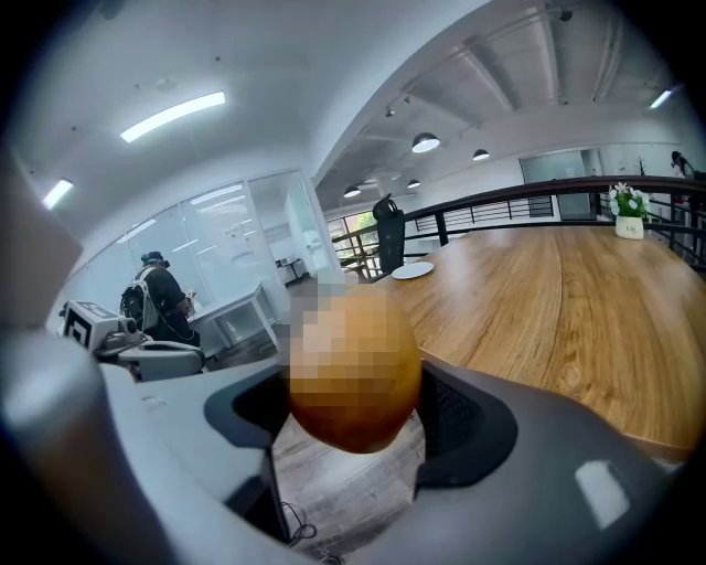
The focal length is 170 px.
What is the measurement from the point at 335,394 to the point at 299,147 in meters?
3.472

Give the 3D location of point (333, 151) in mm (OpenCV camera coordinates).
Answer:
(-278, -1732, 1900)

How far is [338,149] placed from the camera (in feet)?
6.154

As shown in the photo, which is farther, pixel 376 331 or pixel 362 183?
pixel 362 183

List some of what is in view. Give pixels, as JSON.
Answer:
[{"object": "food", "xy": [354, 380]}]

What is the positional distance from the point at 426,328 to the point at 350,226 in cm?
567.2

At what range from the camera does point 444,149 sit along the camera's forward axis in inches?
167.27

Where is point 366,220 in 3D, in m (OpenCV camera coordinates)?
(0.444, -2.179, 5.768)

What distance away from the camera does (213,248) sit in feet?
6.700

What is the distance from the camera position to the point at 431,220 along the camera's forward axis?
222.80 inches

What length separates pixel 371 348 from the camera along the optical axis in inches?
2.73

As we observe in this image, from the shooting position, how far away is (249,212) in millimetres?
2232

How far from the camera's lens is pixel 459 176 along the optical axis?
441.1cm

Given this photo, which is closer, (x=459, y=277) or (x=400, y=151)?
(x=459, y=277)

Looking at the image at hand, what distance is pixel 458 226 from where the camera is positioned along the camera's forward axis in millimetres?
5408

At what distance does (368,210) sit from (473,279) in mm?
5708

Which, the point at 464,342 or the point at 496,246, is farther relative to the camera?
the point at 496,246

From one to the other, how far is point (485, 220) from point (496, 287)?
5905mm
